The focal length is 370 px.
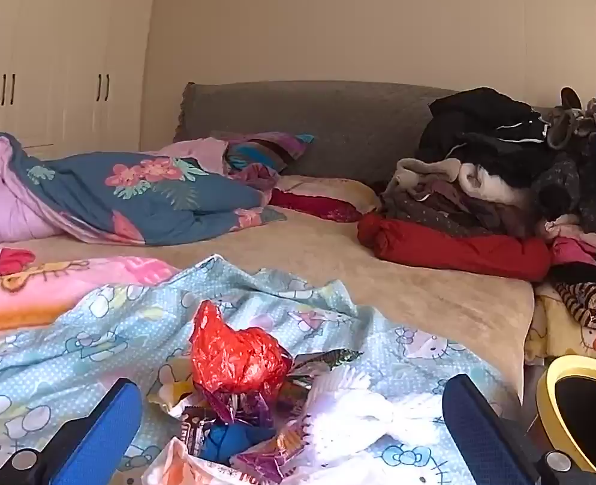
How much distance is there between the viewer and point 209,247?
0.907 m

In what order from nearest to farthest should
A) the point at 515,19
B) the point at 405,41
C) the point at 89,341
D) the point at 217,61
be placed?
1. the point at 89,341
2. the point at 515,19
3. the point at 405,41
4. the point at 217,61

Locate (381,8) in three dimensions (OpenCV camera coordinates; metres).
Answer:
(0.453, -1.288, 1.687)

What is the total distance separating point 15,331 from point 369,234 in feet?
2.833

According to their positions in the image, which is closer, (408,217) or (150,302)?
(150,302)

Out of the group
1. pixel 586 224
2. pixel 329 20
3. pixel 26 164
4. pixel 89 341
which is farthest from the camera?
pixel 329 20

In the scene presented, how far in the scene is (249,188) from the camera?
48.73 inches

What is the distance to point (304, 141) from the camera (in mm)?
1763

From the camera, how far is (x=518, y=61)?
1388 mm

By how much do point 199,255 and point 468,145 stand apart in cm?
90.1

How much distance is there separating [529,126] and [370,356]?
38.48 inches

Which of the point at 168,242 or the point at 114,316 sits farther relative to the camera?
the point at 168,242

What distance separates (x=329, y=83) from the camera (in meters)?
1.822

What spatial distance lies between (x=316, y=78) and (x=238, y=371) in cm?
198.4

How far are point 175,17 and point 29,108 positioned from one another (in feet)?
4.352

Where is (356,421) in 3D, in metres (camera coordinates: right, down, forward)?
(0.046, 0.134, 0.255)

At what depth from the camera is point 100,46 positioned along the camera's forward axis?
2.315 m

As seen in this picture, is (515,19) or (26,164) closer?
(26,164)

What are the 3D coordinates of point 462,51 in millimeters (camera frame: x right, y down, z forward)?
(809, -966, 1526)

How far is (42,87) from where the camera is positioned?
202.0 centimetres

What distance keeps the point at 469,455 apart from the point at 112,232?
0.914 meters

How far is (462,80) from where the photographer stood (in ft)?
5.116

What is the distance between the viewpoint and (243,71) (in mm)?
2218
